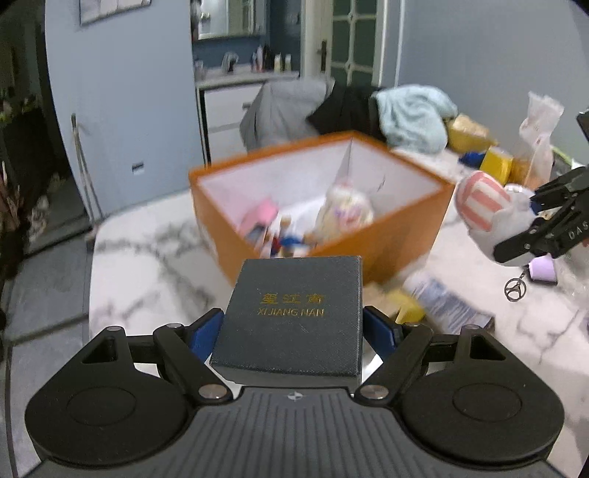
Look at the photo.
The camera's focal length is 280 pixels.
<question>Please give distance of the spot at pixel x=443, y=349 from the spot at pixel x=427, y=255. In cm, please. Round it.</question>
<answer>Around 33 cm</answer>
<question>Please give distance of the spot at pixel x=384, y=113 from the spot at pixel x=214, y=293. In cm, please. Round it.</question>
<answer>Around 85 cm</answer>
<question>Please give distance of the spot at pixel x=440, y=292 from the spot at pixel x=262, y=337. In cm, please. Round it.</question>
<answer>Around 26 cm</answer>
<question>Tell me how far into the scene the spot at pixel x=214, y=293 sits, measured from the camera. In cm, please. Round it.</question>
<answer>Around 31 cm</answer>
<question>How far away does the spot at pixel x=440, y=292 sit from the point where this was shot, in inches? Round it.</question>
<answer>Around 11 in</answer>
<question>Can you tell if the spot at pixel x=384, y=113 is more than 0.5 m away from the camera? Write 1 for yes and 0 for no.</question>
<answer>1</answer>
